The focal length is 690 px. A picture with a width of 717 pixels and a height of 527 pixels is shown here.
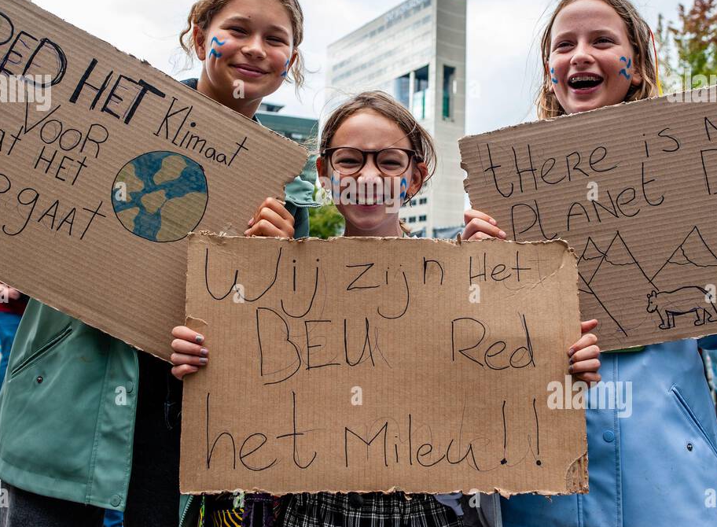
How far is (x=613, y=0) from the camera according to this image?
187 centimetres

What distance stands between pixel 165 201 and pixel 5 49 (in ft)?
1.78

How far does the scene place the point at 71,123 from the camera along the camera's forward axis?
5.51ft

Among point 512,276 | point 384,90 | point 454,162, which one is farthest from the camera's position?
point 454,162

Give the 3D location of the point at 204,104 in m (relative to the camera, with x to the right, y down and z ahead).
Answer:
(-0.39, -0.40, 1.72)

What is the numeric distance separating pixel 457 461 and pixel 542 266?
476 millimetres

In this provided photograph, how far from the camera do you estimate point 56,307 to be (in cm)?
159

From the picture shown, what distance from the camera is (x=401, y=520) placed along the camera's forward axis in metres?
1.65

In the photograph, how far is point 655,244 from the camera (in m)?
1.67

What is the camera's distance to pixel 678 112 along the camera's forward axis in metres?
1.69

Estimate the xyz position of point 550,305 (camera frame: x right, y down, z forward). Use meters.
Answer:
(0.43, 0.09, 1.57)

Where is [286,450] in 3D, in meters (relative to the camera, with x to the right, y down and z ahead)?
(-0.16, 0.41, 1.55)

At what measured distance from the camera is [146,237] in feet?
5.43

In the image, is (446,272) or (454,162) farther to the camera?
(454,162)

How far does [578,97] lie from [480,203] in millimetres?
424

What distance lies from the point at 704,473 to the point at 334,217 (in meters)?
28.6

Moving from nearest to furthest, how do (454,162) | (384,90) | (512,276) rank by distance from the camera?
1. (512,276)
2. (384,90)
3. (454,162)

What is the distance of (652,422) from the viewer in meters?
1.64

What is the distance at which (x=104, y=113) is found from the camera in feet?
5.55

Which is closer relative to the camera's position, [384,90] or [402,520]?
[402,520]

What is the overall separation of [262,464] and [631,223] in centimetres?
104

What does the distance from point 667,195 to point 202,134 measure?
115cm

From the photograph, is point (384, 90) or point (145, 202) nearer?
point (145, 202)
